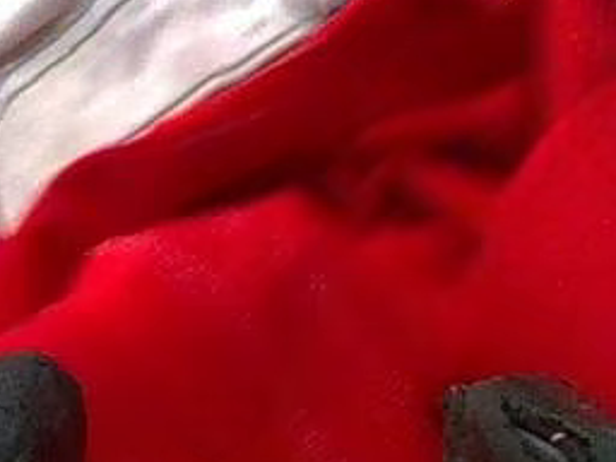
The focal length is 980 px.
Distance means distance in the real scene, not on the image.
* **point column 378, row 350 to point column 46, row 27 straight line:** 12.9 cm.
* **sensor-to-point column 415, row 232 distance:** 15.5 cm.
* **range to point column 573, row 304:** 11.8 cm.
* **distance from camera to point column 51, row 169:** 20.3 cm.
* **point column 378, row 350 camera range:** 13.4 cm.
